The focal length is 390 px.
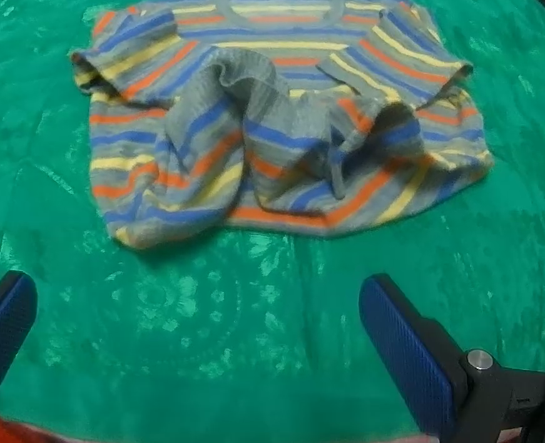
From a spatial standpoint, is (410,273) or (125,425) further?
(410,273)

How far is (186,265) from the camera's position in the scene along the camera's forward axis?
278 millimetres

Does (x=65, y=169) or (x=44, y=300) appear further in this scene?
(x=65, y=169)

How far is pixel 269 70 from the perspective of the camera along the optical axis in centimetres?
26.1

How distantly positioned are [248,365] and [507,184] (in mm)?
280

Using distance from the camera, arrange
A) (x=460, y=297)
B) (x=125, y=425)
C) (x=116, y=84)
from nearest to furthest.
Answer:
(x=125, y=425), (x=460, y=297), (x=116, y=84)

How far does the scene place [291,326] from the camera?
26.5cm

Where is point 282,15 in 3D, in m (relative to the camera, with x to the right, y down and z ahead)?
(0.020, -0.244, 0.420)

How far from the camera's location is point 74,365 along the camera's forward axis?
24.1cm

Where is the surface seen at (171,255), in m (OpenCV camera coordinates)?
(-0.074, 0.026, 0.279)

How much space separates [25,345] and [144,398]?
100 mm

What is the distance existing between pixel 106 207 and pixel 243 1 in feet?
1.062

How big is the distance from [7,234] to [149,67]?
219 mm

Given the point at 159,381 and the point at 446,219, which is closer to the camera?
the point at 159,381

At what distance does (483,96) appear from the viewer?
38.3 cm

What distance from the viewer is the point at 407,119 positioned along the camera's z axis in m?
0.265

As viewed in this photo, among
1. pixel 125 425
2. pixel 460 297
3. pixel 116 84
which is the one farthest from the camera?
pixel 116 84

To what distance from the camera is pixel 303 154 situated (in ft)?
0.866

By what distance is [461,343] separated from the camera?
262mm

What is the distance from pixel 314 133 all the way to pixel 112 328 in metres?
0.200

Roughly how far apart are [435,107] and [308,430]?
1.008 ft

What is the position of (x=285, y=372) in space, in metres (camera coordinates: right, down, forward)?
(0.012, 0.104, 0.253)

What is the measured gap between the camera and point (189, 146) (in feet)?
0.866
